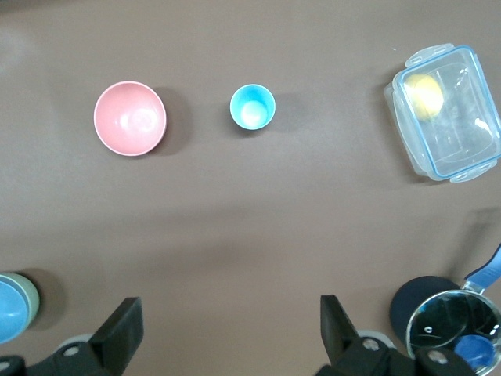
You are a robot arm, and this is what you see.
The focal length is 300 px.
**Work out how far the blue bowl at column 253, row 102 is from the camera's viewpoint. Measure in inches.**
It's roughly 22.8 in from the lens.

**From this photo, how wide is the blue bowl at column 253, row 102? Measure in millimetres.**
Best guess: 82 mm.

